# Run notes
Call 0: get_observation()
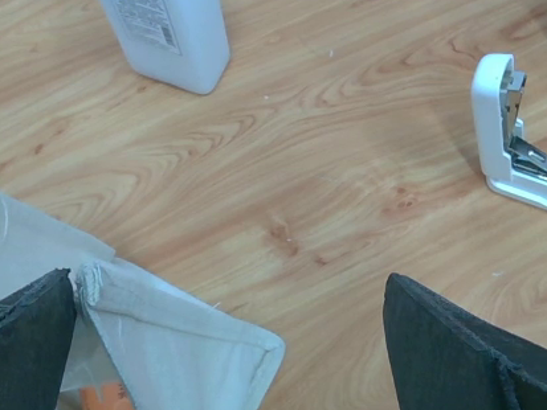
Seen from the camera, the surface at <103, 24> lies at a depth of 49.1 centimeters.
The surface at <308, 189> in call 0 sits 42.2 centimeters from the camera.
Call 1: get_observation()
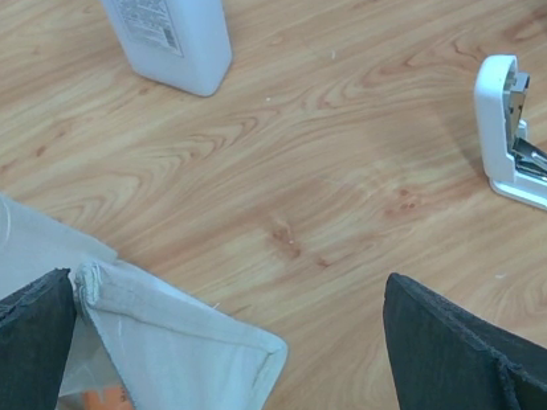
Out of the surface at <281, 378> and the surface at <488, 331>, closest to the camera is the surface at <488, 331>.
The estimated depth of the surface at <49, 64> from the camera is 48.0 centimeters.
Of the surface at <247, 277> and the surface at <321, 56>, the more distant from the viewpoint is the surface at <321, 56>.
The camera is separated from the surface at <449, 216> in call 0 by 40.8 centimeters.
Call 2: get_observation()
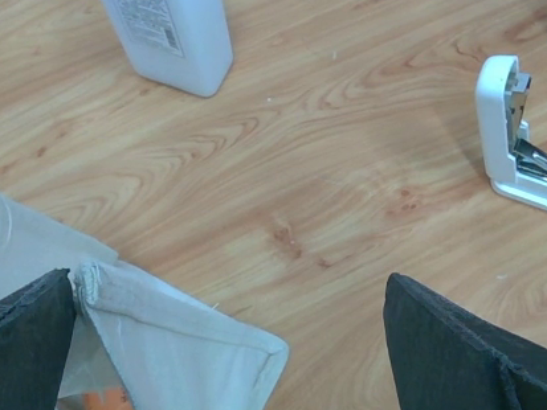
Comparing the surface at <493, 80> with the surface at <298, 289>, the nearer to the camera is the surface at <493, 80>.
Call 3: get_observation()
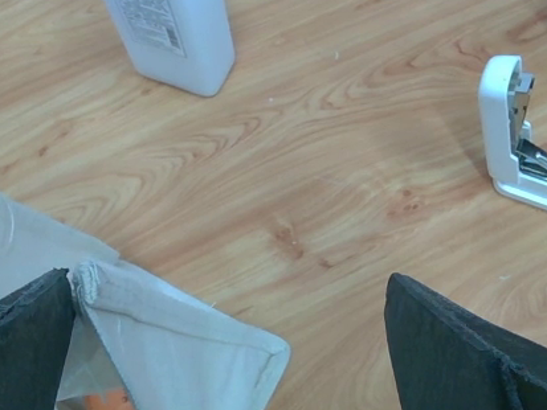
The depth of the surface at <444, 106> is 44.0 centimeters.
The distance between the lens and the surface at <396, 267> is 39.6 centimeters.
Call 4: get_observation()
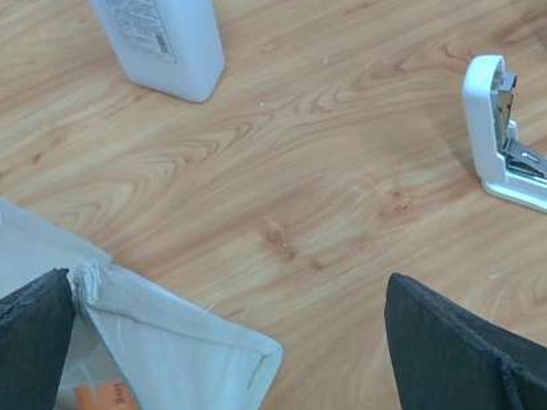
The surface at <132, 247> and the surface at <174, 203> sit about 4.6 centimeters from each other.
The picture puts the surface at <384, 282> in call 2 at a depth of 39.3 centimeters.
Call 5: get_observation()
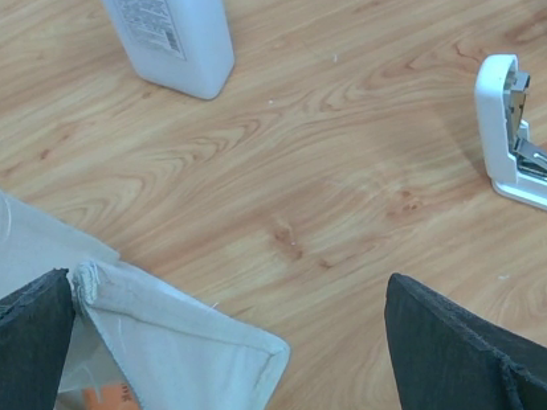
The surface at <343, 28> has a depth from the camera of 47.8 centimeters.
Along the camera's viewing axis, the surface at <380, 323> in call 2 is 38.3 centimeters out.
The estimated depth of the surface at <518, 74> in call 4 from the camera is 45.1 centimeters.
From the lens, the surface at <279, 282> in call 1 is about 39.7 centimeters away.
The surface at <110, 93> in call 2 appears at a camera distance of 46.4 centimeters.
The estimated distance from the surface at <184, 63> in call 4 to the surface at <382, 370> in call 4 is 25.2 centimeters.
